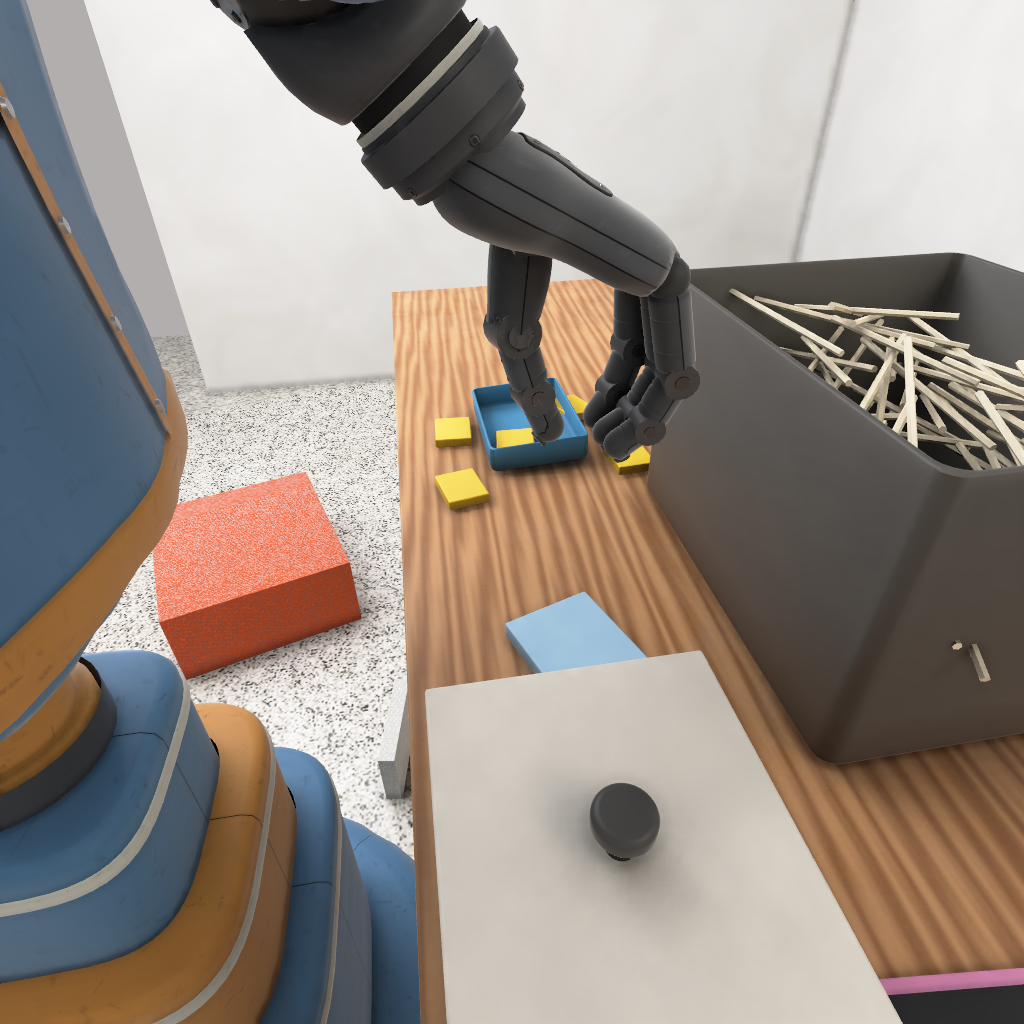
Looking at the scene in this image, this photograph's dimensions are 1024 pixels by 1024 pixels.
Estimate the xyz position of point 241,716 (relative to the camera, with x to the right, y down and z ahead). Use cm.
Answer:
(-25.8, 19.5, 61.0)

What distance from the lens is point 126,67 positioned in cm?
200.8

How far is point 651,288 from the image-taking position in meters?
0.26

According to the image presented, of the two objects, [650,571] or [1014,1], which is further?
[1014,1]

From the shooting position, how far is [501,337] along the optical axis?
0.966 ft

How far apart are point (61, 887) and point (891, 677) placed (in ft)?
1.67

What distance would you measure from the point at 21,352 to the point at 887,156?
8.678 ft

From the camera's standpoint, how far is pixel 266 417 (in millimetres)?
2454

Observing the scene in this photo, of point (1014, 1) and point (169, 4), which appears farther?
point (169, 4)

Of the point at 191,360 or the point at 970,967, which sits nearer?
the point at 970,967

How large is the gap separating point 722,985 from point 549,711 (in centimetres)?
13.1

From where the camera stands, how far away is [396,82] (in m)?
0.20

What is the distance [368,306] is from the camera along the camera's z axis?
8.353ft

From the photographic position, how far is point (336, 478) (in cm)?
208.8

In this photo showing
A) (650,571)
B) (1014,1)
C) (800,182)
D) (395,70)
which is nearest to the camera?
(395,70)

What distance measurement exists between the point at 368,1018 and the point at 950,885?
67.1 cm

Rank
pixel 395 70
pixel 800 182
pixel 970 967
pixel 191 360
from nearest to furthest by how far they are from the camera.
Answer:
pixel 395 70
pixel 970 967
pixel 800 182
pixel 191 360

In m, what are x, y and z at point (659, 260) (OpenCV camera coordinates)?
(0.058, -0.099, 0.252)

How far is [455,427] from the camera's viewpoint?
0.77 meters

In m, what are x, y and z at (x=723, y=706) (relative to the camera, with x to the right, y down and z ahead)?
(0.108, 0.099, 0.326)

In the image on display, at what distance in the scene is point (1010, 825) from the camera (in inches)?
14.75

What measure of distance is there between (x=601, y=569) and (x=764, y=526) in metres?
0.17

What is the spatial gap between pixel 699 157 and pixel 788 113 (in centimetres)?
35.5
